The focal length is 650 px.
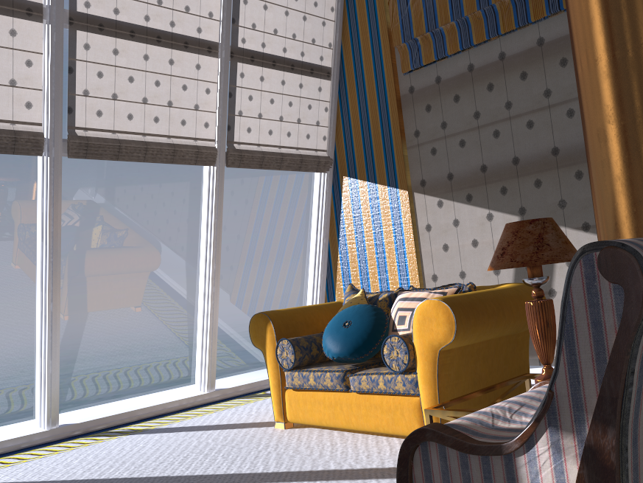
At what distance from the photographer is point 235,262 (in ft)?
99.9

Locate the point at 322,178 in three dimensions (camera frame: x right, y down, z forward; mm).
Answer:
(15, -672, 6952)

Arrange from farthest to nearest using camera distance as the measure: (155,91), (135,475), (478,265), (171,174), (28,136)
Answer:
1. (171,174)
2. (478,265)
3. (155,91)
4. (28,136)
5. (135,475)

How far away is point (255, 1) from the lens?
6.04 meters

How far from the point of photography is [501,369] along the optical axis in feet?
12.8

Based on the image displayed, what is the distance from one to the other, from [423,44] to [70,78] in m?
3.10

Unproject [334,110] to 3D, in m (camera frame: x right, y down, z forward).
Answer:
(0.14, -1.37, 6.88)

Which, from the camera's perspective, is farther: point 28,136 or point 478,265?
point 478,265

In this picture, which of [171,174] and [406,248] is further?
[171,174]

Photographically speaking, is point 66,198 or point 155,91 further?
point 66,198

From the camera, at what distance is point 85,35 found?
16.3 feet

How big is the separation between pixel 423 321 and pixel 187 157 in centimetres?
298

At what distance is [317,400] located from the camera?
4.24 meters

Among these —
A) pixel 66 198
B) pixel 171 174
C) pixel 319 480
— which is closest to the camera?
pixel 319 480

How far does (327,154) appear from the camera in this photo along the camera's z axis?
22.7 ft

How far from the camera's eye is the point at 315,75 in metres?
6.68

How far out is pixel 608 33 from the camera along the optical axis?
3.17m

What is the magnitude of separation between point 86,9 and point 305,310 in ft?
9.22

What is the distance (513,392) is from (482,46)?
4640 millimetres

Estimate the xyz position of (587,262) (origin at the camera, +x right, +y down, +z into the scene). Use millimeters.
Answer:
(611, 48, 1502)

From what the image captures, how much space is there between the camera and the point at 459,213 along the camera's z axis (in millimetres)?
5920

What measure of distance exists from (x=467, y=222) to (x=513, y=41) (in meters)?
1.57

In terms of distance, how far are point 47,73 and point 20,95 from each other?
271mm
